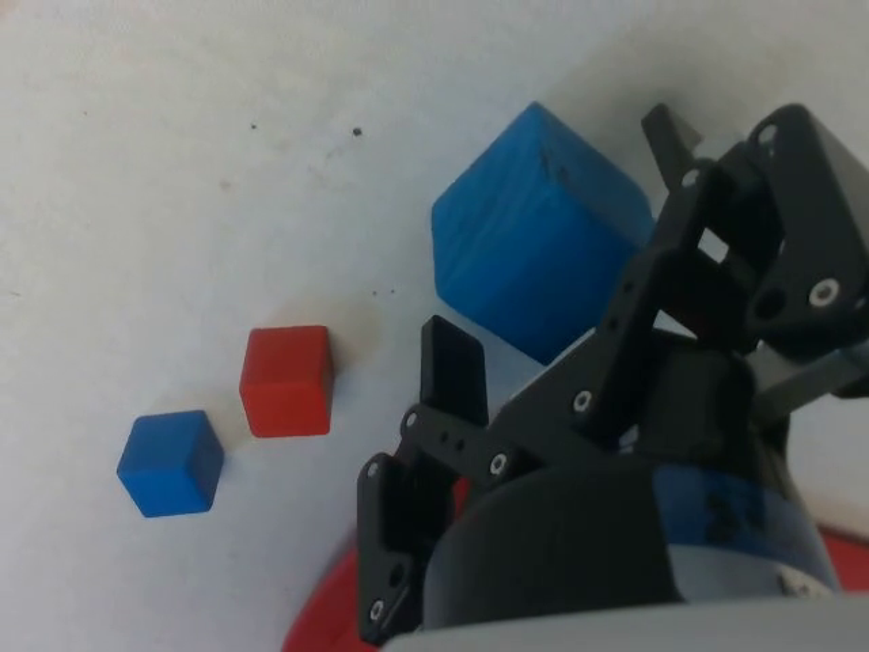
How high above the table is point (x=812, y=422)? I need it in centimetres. 0.0
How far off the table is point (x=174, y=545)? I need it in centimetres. 0.0
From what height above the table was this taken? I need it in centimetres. 23.0
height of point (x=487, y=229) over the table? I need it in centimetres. 3.8
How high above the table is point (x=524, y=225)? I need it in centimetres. 4.7
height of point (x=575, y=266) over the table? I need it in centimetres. 4.9
